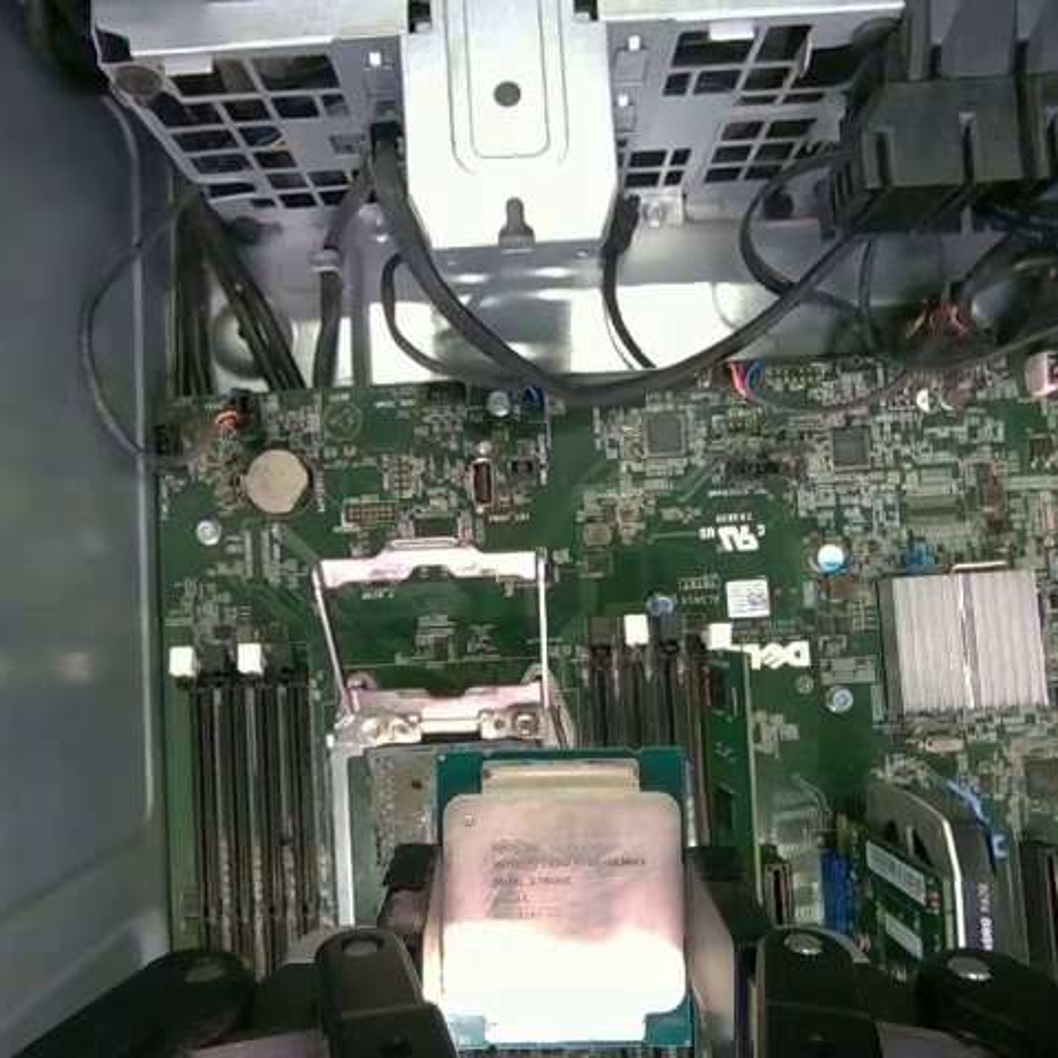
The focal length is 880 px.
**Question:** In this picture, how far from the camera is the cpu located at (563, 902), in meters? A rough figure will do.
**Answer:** 0.15 m

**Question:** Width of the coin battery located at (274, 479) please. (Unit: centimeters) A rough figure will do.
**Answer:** 2 cm

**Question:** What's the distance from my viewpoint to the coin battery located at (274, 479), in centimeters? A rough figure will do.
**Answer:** 27 cm

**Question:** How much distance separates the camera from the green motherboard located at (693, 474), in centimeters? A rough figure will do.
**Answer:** 28 cm

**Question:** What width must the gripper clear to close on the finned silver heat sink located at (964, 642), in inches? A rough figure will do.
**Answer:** 2 in

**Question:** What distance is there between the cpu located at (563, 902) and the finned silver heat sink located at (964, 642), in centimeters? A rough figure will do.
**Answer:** 17 cm

